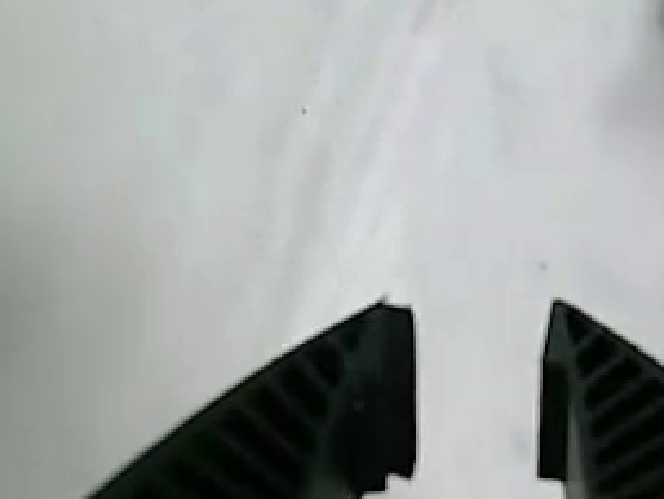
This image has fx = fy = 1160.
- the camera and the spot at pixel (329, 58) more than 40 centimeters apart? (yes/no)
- no
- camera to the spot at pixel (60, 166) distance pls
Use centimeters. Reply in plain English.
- Around 21.9 centimeters.
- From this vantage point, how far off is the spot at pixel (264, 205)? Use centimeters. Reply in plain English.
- The spot at pixel (264, 205) sits about 21.6 centimeters away.
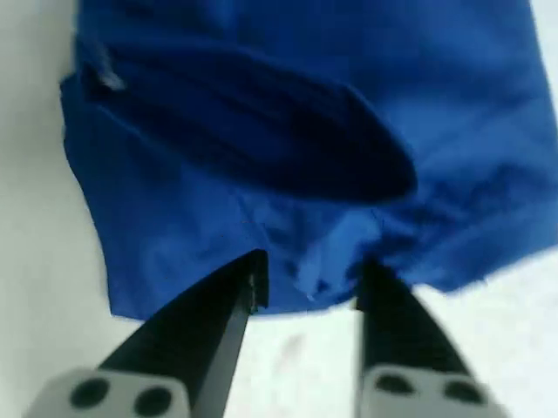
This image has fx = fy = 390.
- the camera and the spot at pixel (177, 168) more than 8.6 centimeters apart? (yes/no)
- yes
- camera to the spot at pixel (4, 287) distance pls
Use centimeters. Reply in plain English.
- Around 18.0 centimeters.
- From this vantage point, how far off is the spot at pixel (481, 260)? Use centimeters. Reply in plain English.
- The spot at pixel (481, 260) sits about 17.4 centimeters away.
